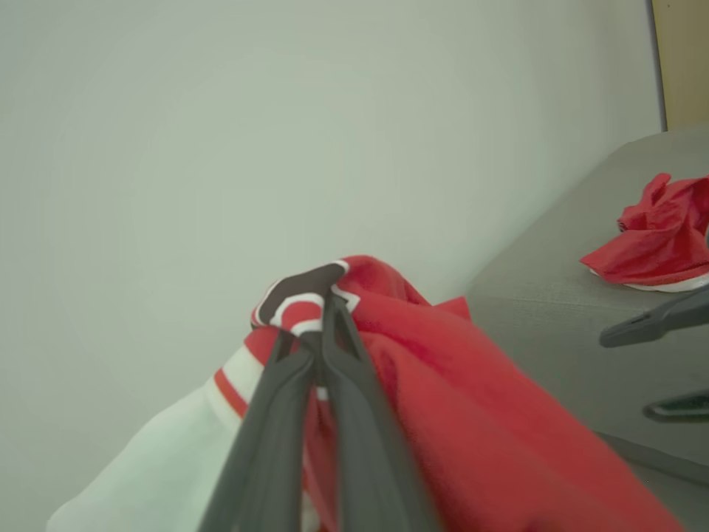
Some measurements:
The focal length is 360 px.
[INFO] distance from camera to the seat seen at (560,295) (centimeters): 59
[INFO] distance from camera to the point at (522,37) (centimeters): 87
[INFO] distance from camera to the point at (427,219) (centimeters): 75
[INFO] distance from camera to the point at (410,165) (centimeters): 71
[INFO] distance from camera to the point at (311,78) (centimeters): 56
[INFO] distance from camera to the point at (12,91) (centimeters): 34
